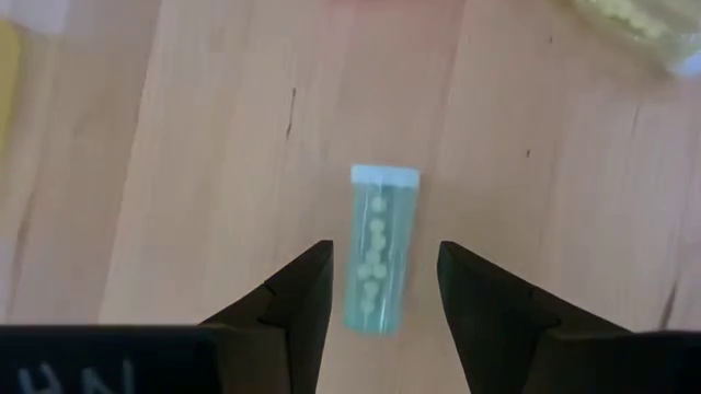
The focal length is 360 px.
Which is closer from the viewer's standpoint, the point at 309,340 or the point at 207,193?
the point at 309,340

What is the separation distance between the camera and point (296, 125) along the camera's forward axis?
0.161 meters

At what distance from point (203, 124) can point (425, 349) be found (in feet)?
0.469

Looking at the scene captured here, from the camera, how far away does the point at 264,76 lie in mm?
164

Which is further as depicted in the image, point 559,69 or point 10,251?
point 10,251

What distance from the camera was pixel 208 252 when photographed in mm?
163

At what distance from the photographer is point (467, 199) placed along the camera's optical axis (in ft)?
0.493

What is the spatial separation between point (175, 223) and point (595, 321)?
16.4 centimetres

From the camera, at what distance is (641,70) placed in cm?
14.1

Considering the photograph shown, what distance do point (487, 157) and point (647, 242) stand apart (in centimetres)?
7.1

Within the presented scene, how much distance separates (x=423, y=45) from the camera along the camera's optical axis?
0.155m

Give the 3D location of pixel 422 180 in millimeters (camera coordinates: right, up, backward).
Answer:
(30, 9, -153)

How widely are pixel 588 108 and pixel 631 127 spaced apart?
18 millimetres

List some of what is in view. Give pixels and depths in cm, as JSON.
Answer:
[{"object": "teal bottle", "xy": [378, 250], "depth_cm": 15.0}, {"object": "table", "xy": [197, 164], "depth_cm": 16.6}]

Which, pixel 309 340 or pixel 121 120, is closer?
pixel 309 340

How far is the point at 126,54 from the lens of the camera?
173 millimetres

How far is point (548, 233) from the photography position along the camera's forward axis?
0.478 feet

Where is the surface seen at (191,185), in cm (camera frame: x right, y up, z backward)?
(-7.6, 0.7, -16.6)
